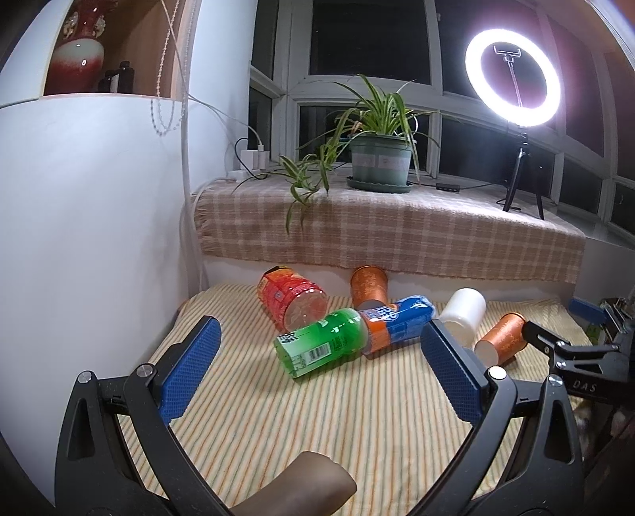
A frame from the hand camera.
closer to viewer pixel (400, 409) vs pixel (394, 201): pixel (400, 409)
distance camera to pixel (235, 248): 47 cm
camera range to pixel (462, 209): 39 cm
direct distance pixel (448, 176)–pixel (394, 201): 89 cm
